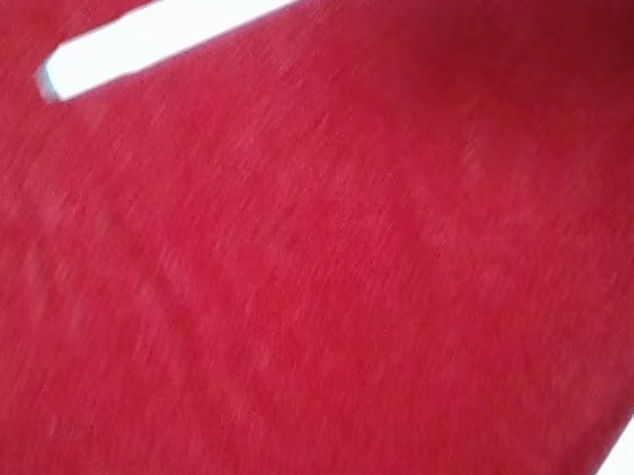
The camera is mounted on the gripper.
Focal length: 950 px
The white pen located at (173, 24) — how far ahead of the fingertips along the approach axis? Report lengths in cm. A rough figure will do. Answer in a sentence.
Moving straight along its axis, the tool tip reaches the level of the white pen located at (173, 24) after 21cm.

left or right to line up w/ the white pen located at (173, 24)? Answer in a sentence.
Measured against the claw, the white pen located at (173, 24) lies left.

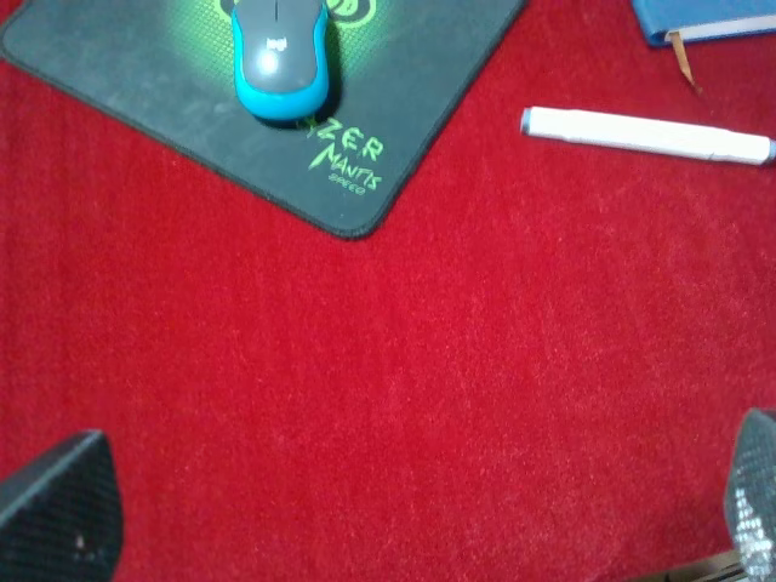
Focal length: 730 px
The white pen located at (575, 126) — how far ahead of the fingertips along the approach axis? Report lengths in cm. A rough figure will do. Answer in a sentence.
Moving straight along its axis, the tool tip reaches the level of the white pen after 35cm.

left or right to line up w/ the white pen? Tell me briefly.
Measured against the claw, the white pen lies right.

